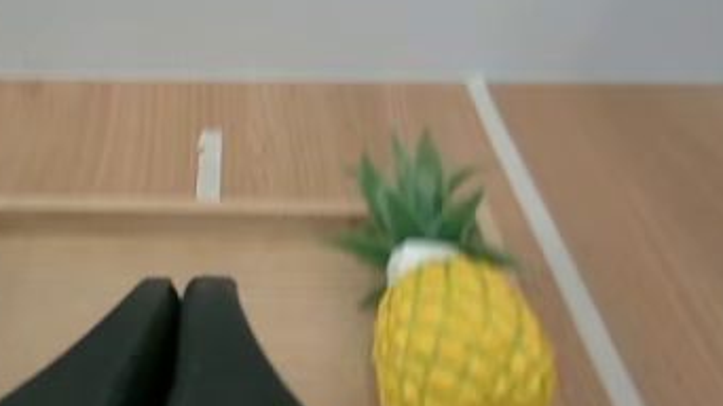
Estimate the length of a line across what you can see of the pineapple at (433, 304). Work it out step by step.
True span ≈ 4.9 cm
Edges: (374, 331), (506, 273)
Apparent span = √((506 − 374)² + (331 − 273)²) = 144 px
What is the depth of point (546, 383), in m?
0.253
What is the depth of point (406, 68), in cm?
51.5
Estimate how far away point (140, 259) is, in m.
0.360
